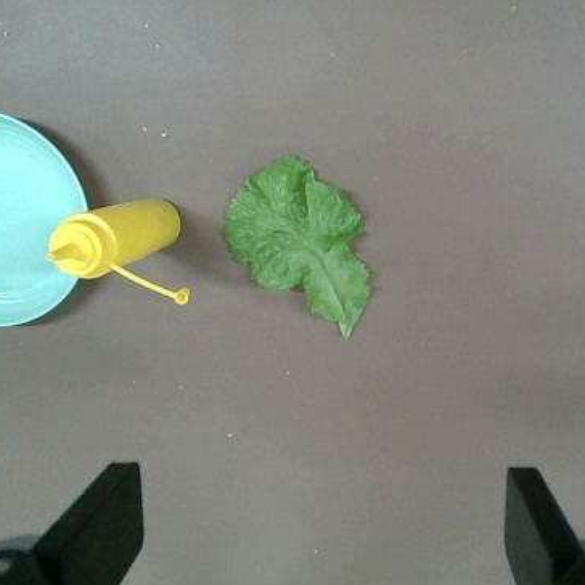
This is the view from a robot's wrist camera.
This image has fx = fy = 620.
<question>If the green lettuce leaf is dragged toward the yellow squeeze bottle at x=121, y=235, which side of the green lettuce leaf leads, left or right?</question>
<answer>Left.</answer>
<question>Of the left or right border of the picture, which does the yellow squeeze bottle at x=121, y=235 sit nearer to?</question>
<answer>Left.</answer>
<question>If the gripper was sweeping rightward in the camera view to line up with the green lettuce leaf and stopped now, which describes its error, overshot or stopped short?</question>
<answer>Overshot.</answer>
